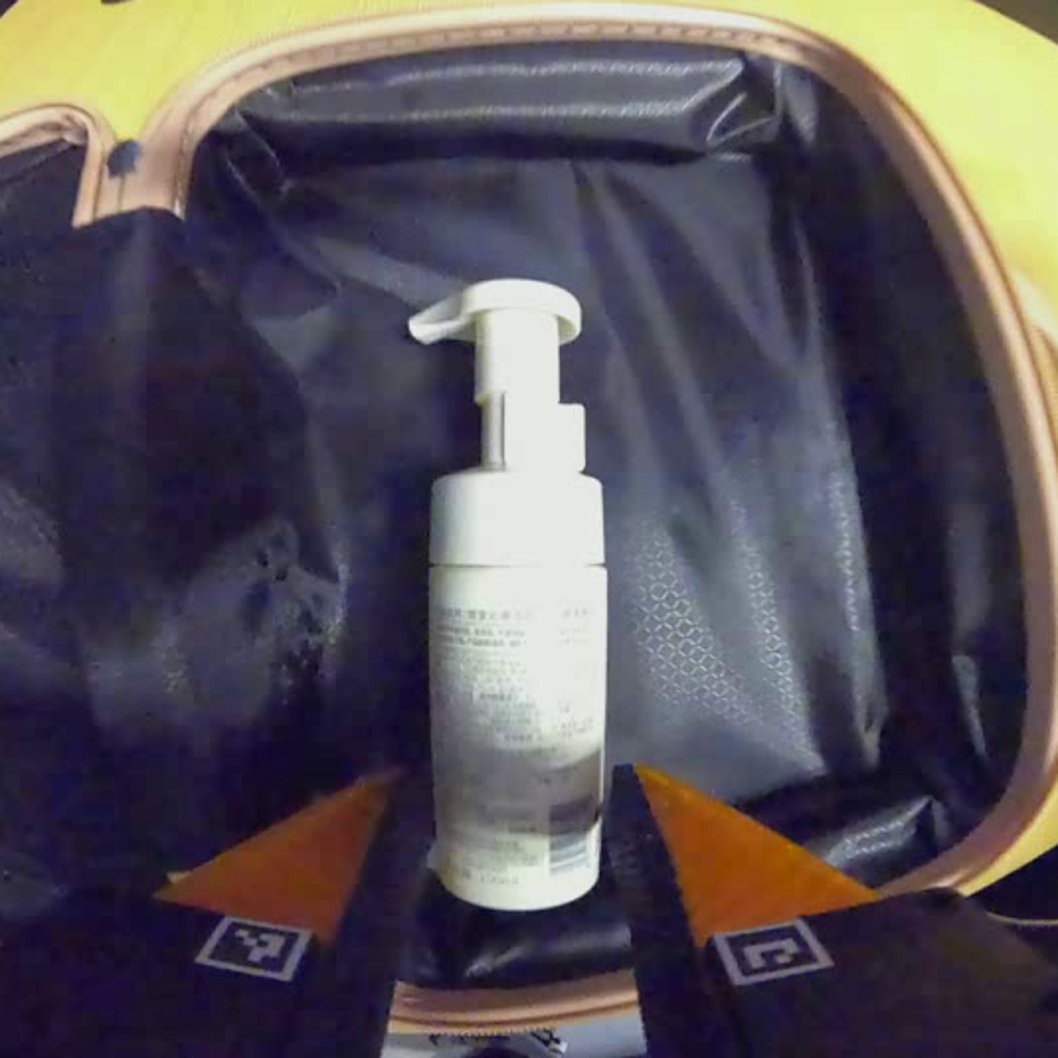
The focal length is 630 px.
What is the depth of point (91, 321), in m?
0.122
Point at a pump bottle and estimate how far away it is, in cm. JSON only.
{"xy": [515, 647], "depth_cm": 12.4}
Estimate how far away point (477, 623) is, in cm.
12.6
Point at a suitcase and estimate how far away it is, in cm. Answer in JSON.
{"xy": [1051, 430], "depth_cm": 13.1}
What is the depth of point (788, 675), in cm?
18.6
